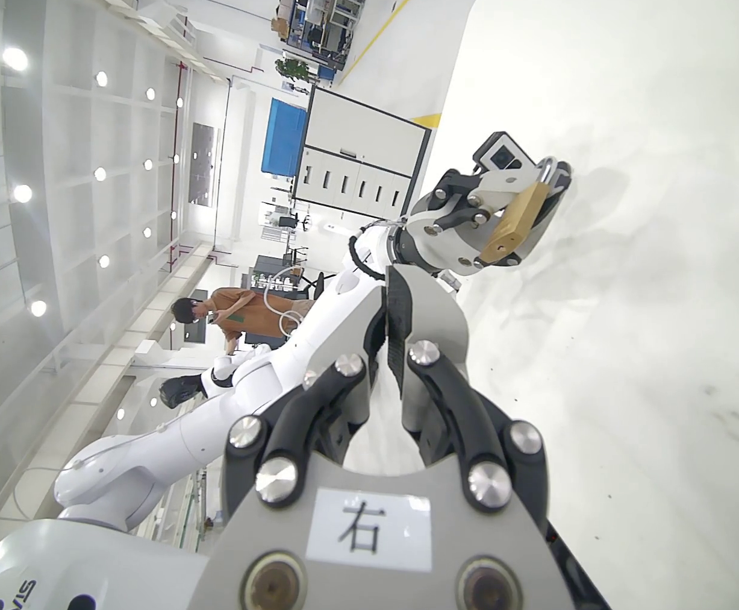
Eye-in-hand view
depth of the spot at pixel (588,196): 25.2 centimeters.
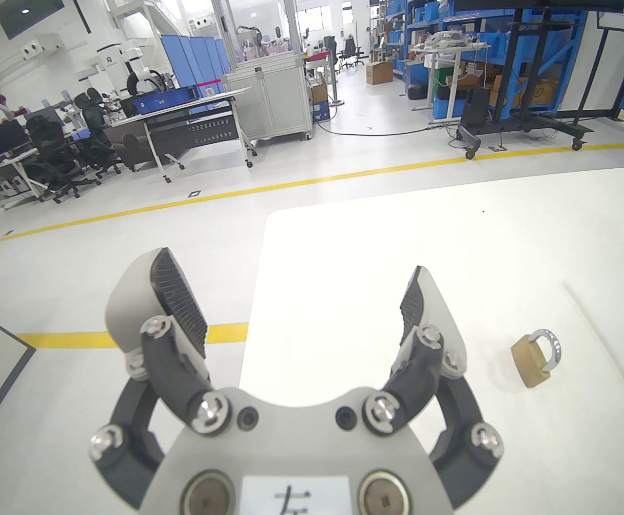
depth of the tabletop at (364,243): 40.3 centimeters.
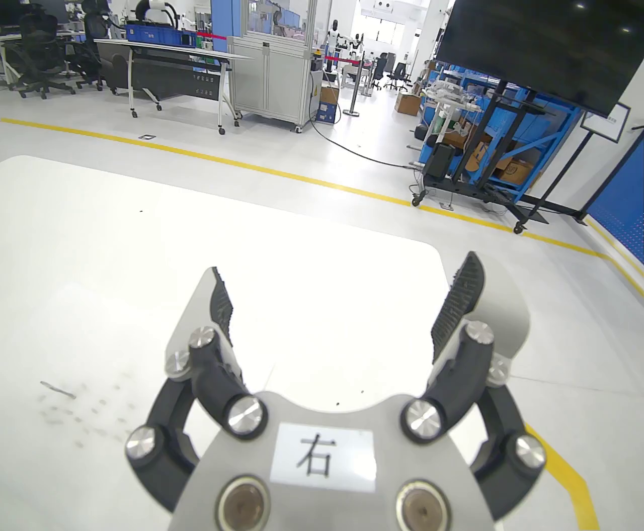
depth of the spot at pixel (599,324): 143.3 centimeters.
